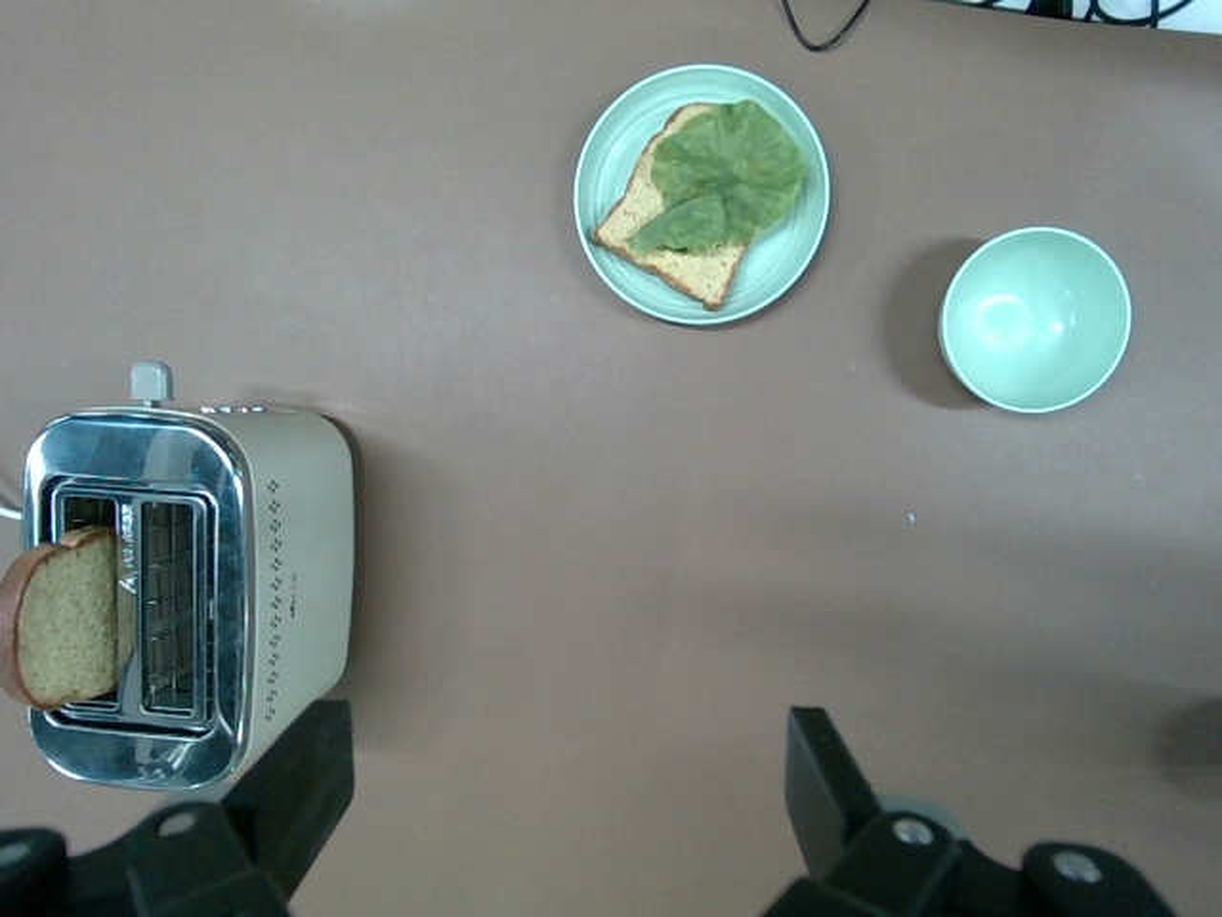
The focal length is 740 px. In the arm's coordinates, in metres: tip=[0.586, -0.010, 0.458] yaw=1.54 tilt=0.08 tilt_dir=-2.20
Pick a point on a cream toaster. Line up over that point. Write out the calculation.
Cream toaster: at (193, 593)
Where the gripper would land: (641, 516)
Gap right in the picture ≈ -0.291 m
Gap up in the picture ≈ -0.031 m
Picture right, in the arm's axes = (cos(yaw), sin(yaw)) = (cos(1.54), sin(1.54)) = (0.031, 1.000)
Picture up, in the arm's axes = (-sin(yaw), cos(yaw)) = (-1.000, 0.031)
Move = gap right * picture right + gap up * picture up = -0.291 * (0.031, 1.000) + (-0.031) * (-1.000, 0.031) = (0.022, -0.292) m
Target = tip + move = (0.586, -0.010) + (0.022, -0.292) = (0.608, -0.302) m
Distance to move = sqrt(0.022^2 + (-0.292)^2) = 0.293 m
Lined up before the move (within 0.02 m)? 0.293 >= 0.02, so no
